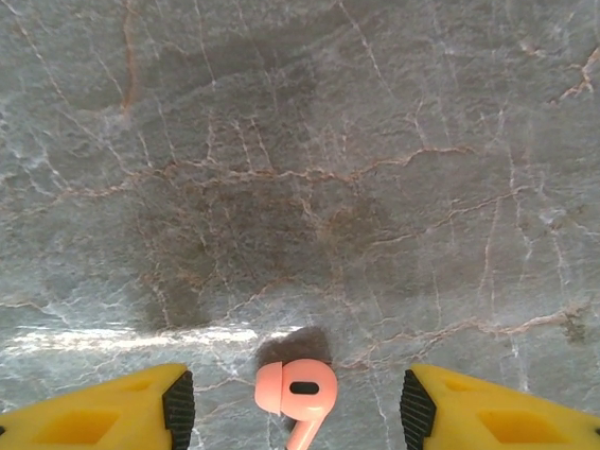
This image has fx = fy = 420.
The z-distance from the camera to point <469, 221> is 10.9 cm.
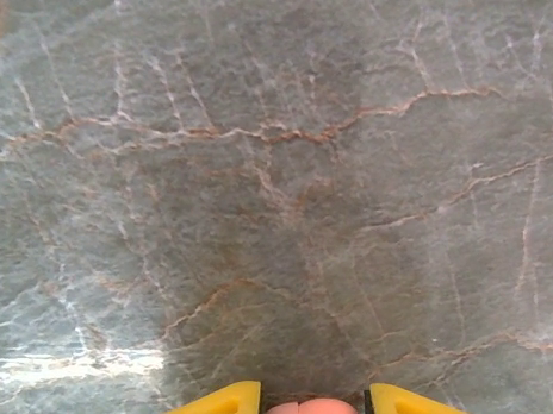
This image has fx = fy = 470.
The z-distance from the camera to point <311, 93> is 8.0 cm.
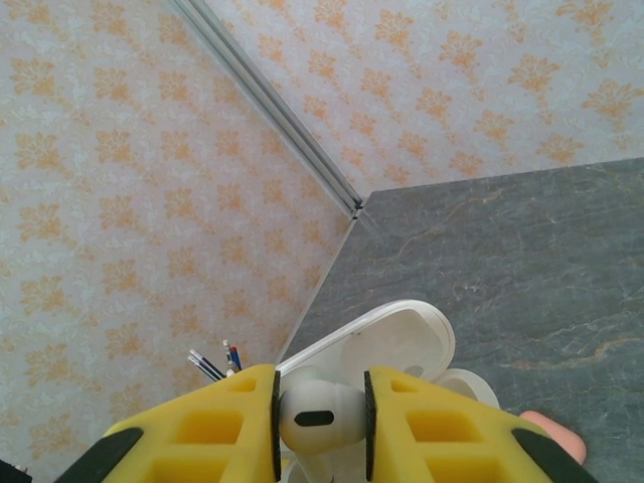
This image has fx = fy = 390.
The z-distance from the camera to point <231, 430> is 7.2 cm.
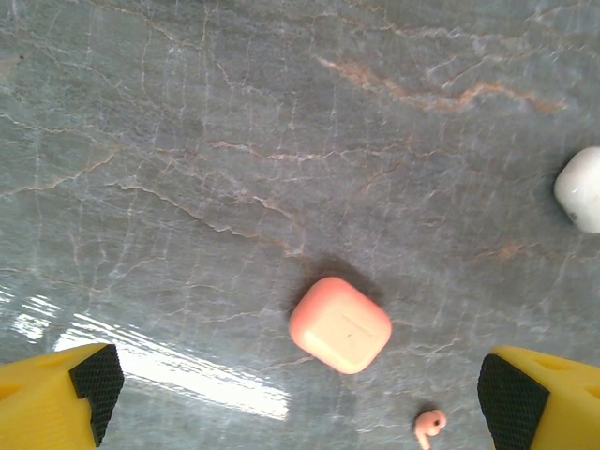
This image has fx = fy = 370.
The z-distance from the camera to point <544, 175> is 25.5 cm.
